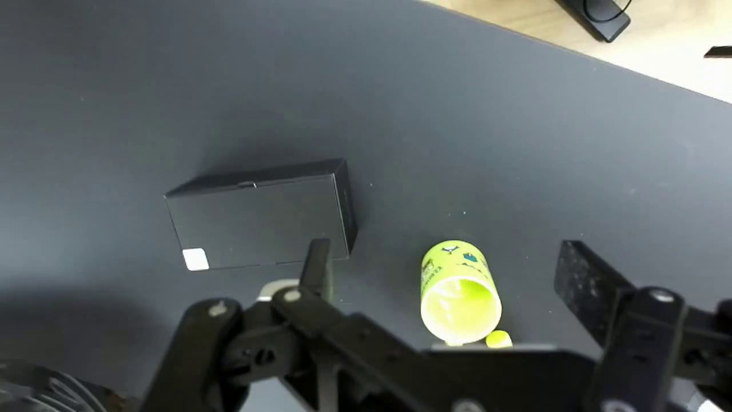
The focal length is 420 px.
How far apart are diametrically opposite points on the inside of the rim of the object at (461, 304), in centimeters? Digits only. 8
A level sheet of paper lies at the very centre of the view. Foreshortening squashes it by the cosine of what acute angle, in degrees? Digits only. 21
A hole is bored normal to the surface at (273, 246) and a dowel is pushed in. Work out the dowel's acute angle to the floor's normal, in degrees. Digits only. 2
